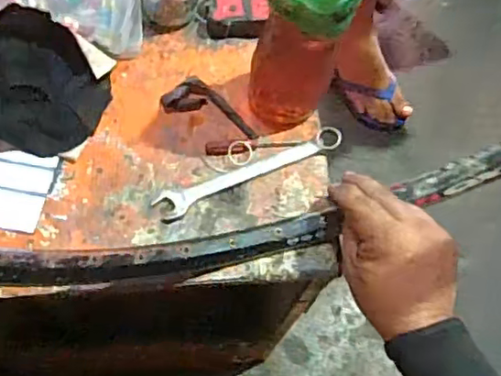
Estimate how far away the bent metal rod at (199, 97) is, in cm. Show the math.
Endpoints: (160, 102), (258, 135)
Physical span ~ 11.0 cm
Apparent span = sqrt((258 - 160)**2 + (135 - 102)**2) = 103 px
Focal length ~ 600 px
Distance = focal length * physical span / apparent span = 600 * 11.0 / 103 = 64.1 cm
